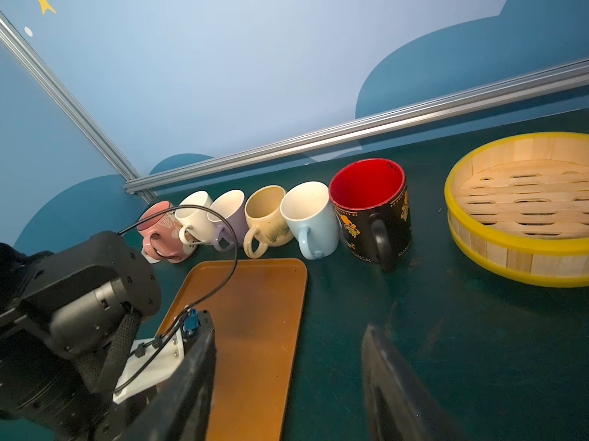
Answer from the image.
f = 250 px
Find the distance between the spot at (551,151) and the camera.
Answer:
321 millimeters.
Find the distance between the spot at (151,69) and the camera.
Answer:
554 millimeters.
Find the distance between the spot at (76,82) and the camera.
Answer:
613 millimeters.
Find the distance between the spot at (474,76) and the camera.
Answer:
451 millimeters.
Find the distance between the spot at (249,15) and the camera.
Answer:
452 millimeters.
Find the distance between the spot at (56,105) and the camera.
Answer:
631 millimeters.
